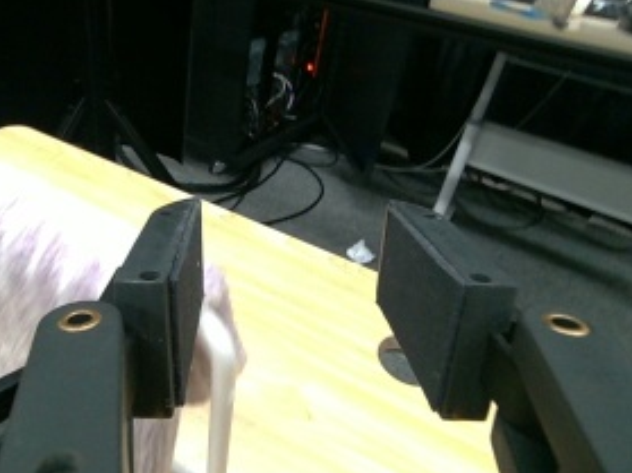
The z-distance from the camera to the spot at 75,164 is 54.1 centimetres.
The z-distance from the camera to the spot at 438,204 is 168.6 centimetres.
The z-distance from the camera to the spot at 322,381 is 36.5 centimetres.
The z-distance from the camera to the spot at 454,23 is 93.6 centimetres.
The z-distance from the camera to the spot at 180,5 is 140.3 centimetres.
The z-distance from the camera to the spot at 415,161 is 209.0 centimetres.
